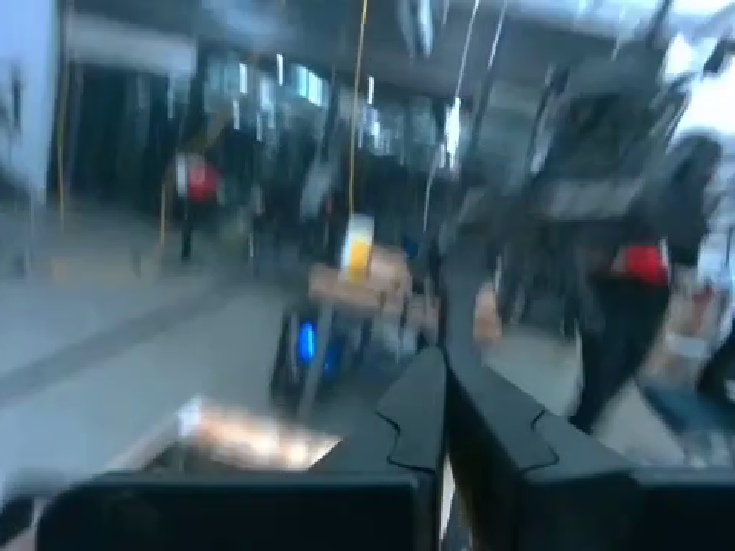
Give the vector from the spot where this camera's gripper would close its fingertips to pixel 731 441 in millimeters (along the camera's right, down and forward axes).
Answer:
(1634, 736, 2009)

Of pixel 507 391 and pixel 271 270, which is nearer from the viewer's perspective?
pixel 507 391

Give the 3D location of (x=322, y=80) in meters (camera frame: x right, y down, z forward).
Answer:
(-0.383, -1.680, 4.319)

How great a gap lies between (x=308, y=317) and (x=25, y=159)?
136.61 inches

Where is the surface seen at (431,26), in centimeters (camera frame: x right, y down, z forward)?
(52.9, -205.5, 407.7)

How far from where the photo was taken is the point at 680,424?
7.216 feet

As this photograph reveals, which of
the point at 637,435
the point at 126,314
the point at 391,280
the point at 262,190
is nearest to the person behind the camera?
the point at 391,280

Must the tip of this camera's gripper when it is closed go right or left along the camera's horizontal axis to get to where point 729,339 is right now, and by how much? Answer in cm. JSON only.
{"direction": "right", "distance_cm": 188.4}

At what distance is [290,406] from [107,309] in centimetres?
153.7

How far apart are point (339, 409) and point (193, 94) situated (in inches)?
134.49

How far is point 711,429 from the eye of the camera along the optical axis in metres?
2.14

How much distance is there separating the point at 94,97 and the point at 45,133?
20.77 inches

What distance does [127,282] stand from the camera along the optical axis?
12.547ft

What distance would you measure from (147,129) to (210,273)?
4.683 feet

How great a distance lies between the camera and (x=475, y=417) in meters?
0.08

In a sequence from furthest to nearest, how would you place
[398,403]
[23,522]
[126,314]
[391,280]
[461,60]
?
[461,60]
[126,314]
[391,280]
[23,522]
[398,403]

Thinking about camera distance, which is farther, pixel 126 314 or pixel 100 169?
pixel 100 169

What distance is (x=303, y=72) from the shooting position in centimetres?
432.8

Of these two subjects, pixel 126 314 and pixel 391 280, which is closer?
pixel 391 280

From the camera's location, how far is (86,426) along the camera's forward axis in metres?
2.10

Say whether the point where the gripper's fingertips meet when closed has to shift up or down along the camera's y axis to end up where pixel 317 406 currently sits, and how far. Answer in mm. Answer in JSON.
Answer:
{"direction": "down", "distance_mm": 583}

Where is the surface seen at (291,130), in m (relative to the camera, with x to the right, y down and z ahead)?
(-0.660, -1.273, 4.438)

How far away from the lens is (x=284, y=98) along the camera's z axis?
439.8cm

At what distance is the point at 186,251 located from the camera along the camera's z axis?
465.7 cm

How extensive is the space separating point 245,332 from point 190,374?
0.73m

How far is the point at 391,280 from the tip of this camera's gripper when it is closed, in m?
1.92

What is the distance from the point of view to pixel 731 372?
7.675ft
